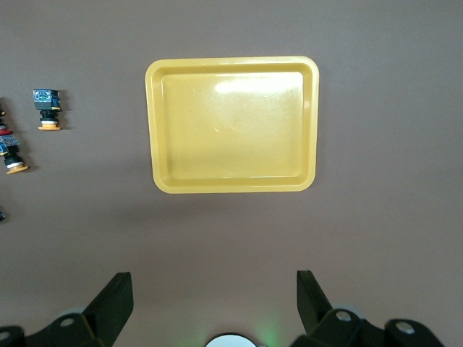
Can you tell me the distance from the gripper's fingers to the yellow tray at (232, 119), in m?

The gap is 0.445 m.

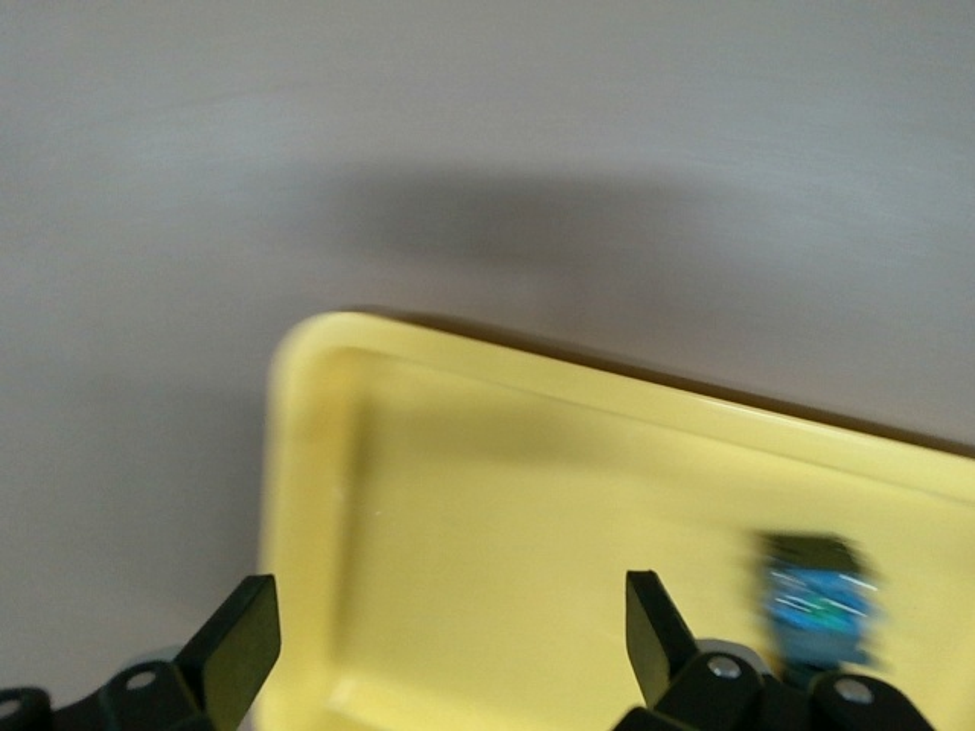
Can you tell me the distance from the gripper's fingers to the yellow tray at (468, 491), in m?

The gap is 0.112 m.

